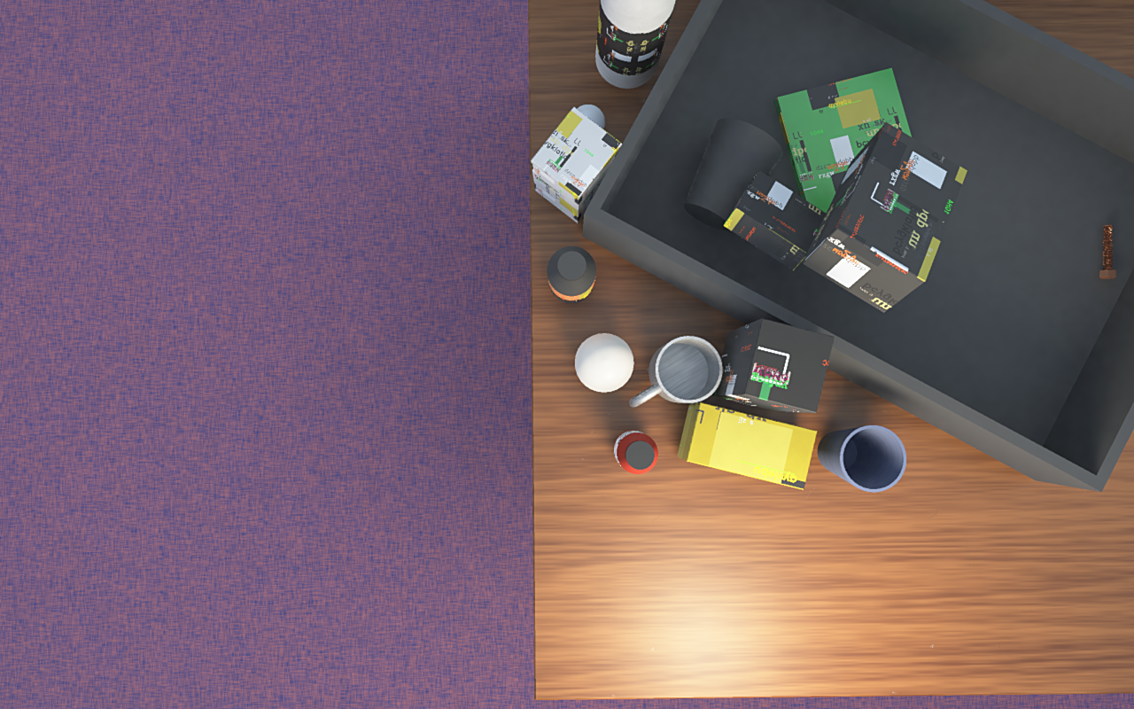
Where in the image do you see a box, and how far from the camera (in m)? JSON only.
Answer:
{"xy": [886, 219], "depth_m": 0.798}

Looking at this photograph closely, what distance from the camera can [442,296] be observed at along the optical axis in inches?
69.32

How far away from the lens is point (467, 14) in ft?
5.886

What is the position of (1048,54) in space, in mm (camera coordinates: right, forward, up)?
(511, 882, 318)

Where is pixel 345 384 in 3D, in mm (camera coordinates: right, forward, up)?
(-466, 1751, -63)

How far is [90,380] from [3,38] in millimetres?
767

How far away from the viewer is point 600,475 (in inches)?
38.06

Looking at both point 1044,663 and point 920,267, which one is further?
point 1044,663

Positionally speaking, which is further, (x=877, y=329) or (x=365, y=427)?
(x=365, y=427)

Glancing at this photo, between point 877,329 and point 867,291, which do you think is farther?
point 877,329

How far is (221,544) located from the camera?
5.685ft

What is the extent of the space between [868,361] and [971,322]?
20.8 cm

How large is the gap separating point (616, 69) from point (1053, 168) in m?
0.532

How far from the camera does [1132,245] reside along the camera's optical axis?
978mm

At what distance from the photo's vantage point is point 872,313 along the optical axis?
97.4 cm

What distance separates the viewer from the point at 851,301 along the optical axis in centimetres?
97.4

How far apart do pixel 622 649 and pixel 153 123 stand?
4.954 ft

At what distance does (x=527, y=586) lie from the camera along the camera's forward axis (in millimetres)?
1728
